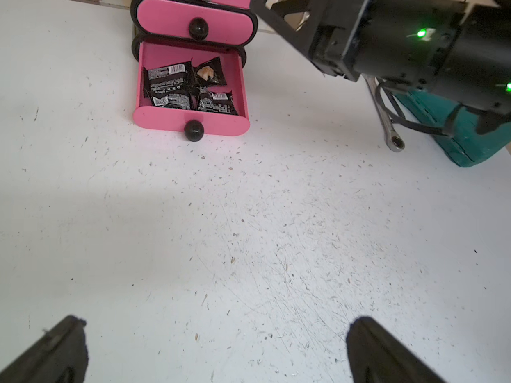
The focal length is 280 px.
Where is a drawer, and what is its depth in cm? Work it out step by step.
Position in the image: (167, 16)
Edges: (131, 10), (256, 30)
Size in the image = √((256 − 131)² + (30 − 10)²) = 127 px
True size ≈ 19.3 cm
Depth = focal length × true size / size in the image = 280 × 19.3 / 127 = 42.6 cm
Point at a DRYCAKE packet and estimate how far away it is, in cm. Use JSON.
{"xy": [172, 77], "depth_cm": 43.4}
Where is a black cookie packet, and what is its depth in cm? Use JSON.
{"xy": [213, 101], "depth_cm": 44.3}
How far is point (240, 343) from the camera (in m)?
0.32
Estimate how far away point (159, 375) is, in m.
0.28
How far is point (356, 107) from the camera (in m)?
0.57
